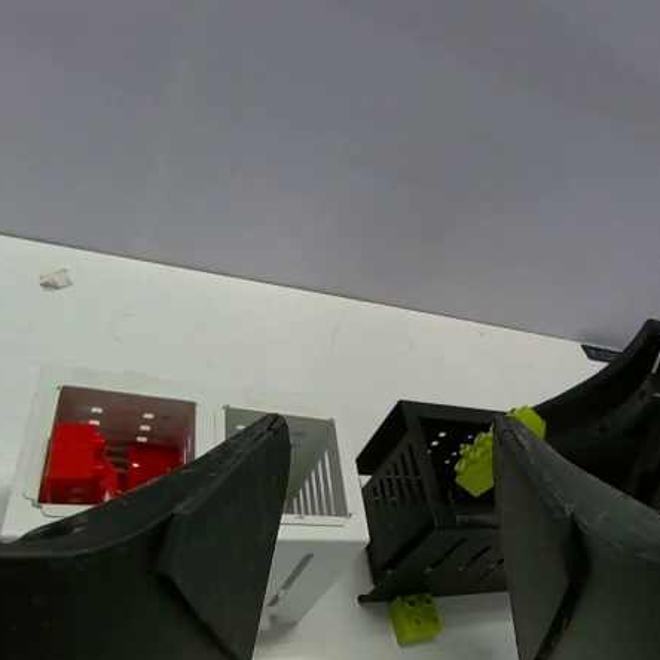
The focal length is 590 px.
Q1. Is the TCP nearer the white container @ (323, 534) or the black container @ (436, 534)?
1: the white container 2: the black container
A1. 1

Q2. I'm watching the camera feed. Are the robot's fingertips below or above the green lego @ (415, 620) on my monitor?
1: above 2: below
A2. 1

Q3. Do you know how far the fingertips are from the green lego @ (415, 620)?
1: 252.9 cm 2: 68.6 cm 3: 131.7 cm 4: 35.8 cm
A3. 4

